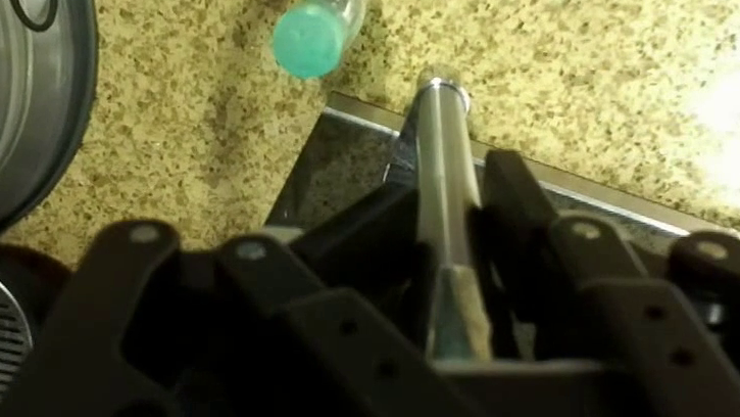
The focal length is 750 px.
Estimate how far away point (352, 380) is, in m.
0.086
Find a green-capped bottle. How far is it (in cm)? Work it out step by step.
Position in the image: (308, 40)
Edges: (290, 8), (352, 44)
Apparent size = sqrt((352 - 290)**2 + (44 - 8)**2) = 72 px
Actual size ~ 2.4 cm
Distance = focal length * actual size / apparent size = 750 * 2.4 / 72 = 25.0 cm
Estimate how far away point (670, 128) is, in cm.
34.5
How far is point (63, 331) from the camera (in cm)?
10.1
